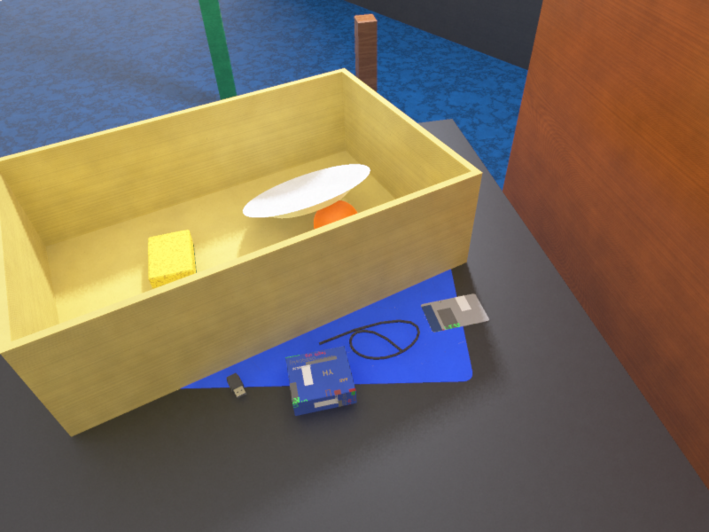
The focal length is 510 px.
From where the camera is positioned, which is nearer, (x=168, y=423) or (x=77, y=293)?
(x=168, y=423)

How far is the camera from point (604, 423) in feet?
2.028

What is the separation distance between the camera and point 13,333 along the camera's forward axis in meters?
0.533

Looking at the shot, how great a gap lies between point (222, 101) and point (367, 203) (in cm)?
30.5

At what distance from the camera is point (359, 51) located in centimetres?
204.7

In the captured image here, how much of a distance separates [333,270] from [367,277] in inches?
2.54

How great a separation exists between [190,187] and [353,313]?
412 millimetres

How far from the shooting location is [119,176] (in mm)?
860

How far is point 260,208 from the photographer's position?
863mm

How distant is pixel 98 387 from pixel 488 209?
670 millimetres

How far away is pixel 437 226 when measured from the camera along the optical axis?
0.728m

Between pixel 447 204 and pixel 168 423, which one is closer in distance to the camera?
pixel 168 423

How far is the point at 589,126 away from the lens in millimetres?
937

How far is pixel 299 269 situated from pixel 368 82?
1690 millimetres

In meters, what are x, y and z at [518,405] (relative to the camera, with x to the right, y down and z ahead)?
(0.204, 0.173, 0.638)

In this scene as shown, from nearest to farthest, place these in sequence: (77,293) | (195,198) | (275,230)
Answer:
(77,293) < (275,230) < (195,198)

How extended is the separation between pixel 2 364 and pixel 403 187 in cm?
66.0

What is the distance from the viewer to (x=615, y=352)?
96.8cm

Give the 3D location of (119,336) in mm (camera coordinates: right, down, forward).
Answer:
(-259, 78, 566)

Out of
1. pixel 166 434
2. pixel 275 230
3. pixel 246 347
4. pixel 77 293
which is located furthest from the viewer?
pixel 275 230

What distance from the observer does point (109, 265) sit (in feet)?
2.738

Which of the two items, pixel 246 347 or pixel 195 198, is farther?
pixel 195 198

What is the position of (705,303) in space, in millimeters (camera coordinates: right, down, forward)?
(504, 54, 736)
